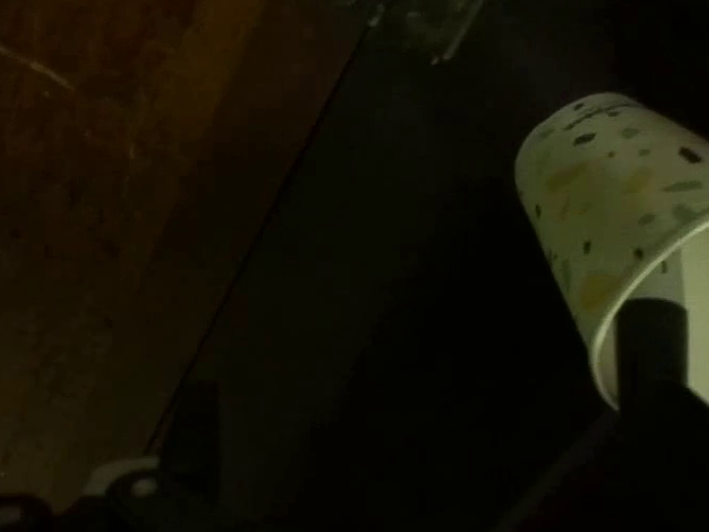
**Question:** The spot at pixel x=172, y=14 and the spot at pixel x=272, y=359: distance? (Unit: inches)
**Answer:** 6.5 in

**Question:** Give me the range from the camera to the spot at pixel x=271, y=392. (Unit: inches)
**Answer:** 14.9 in

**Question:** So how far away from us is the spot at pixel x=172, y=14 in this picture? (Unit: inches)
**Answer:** 10.7 in

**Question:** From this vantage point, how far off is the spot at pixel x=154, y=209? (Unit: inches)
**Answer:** 12.3 in

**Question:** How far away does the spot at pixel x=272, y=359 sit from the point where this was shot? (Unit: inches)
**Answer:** 14.4 in

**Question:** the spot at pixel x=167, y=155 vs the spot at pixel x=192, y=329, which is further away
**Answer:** the spot at pixel x=192, y=329

